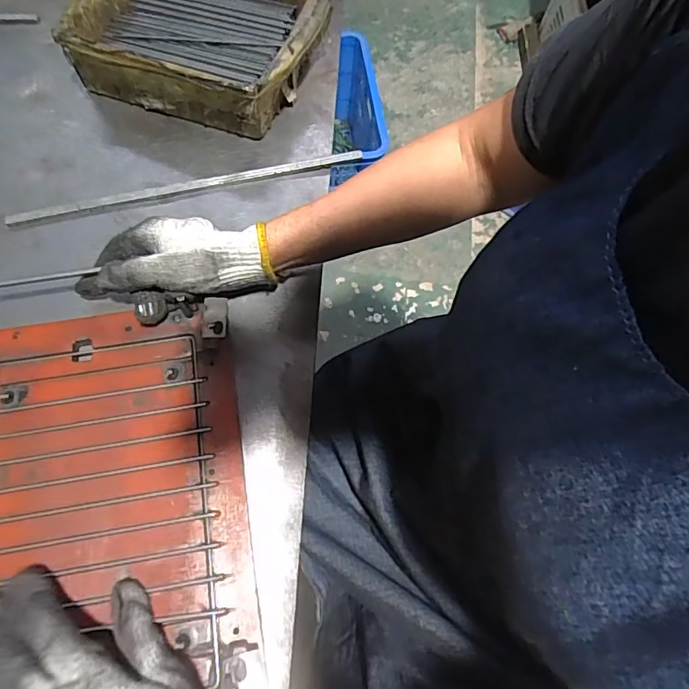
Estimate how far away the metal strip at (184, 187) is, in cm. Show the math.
Edge pixels: (4, 224), (363, 155)
Physical size: about 37.1 cm
Size in pixels = sqrt((363 - 4)^2 + (224 - 155)^2) = 366 px
Focal length: about 490 px
Distance = focal length * physical size / size in pixels = 490 * 37.1 / 366 = 49.7 cm
